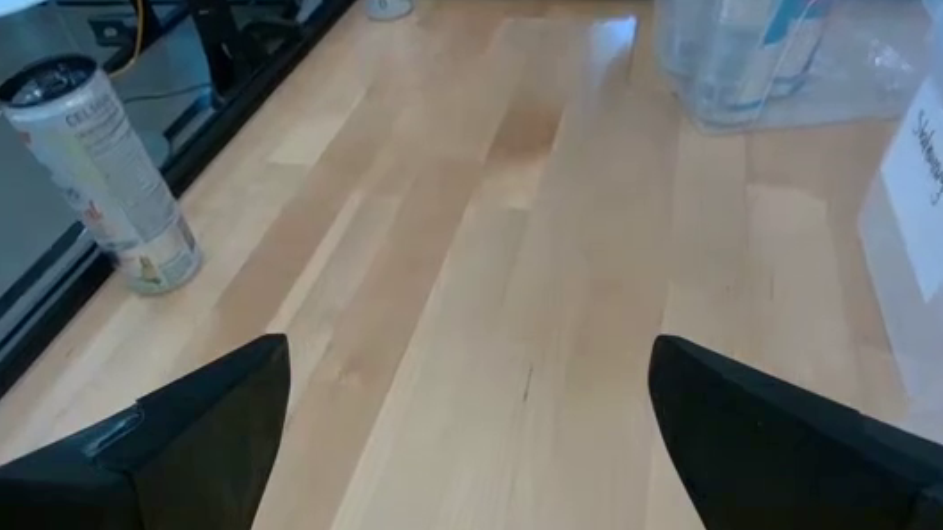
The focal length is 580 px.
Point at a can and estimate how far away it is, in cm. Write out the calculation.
Location: (100, 168)
Edge pixels: (33, 65), (187, 280)
Apparent span = √((187 - 33)² + (280 - 65)²) = 264 px
Real span ≈ 16.0 cm
Depth = focal length × real span / apparent span = 580 × 16.0 / 264 = 35.2 cm
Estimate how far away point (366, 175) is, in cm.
47.2
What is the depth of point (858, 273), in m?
0.341
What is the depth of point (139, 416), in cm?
7.3
